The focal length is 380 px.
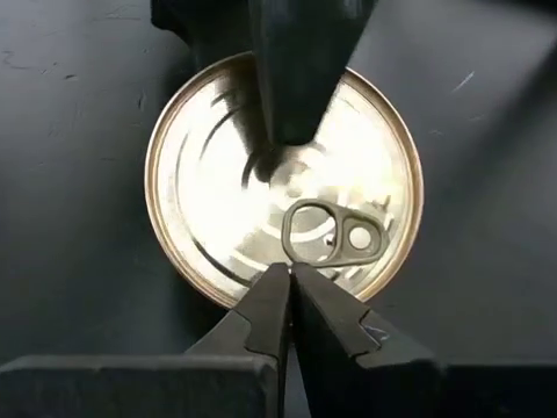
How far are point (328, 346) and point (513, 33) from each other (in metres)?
0.31

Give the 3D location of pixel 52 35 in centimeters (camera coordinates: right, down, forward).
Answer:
(-12.9, -9.9, 20.5)

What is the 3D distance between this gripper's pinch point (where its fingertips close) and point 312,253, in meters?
0.01

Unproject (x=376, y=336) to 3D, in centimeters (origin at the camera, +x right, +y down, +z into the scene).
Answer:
(1.6, 2.1, 6.4)

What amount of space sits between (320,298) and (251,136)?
0.07 metres

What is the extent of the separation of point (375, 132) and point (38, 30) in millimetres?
200

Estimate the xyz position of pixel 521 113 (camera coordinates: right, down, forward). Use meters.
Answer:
(0.145, -0.057, 0.233)

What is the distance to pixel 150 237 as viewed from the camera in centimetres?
15.1

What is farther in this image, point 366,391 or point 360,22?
point 360,22

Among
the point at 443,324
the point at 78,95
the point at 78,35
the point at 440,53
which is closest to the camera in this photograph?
the point at 443,324

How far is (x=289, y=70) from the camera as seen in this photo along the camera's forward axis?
8.9cm

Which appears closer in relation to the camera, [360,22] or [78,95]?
[360,22]

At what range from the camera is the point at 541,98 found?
244 mm

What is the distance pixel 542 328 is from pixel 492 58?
0.18m

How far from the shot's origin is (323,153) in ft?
0.42

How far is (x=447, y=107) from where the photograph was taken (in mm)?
224

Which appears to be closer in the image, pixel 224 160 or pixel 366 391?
pixel 366 391

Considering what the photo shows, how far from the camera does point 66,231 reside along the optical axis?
14.6 centimetres

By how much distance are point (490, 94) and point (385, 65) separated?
6.6 cm

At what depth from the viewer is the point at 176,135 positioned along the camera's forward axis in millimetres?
121

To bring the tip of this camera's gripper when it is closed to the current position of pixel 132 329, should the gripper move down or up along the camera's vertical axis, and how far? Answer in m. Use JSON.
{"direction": "down", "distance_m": 0.023}

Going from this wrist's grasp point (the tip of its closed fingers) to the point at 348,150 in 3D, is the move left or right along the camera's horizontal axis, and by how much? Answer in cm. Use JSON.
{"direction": "right", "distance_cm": 2.0}

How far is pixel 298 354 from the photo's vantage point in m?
0.09

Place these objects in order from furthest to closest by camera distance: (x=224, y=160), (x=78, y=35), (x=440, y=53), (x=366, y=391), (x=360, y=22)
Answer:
(x=440, y=53) > (x=78, y=35) > (x=224, y=160) > (x=360, y=22) > (x=366, y=391)

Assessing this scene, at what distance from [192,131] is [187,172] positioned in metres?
0.01

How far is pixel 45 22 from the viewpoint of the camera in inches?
8.25

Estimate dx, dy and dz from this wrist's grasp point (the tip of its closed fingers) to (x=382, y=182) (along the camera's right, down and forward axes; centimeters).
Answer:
(3.1, -2.9, 1.8)
